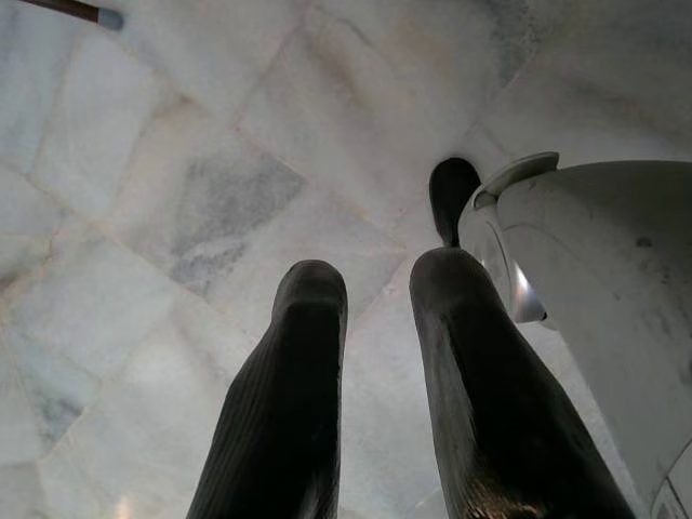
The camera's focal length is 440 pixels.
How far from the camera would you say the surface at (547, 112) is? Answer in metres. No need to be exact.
About 0.58 metres from the camera.

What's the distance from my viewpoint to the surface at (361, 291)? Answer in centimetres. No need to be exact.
Around 65 centimetres.

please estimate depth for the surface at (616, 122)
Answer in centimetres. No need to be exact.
That's 57 centimetres.

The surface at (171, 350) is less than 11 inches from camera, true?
no

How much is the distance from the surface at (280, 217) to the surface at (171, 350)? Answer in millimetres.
Looks like 288 millimetres.

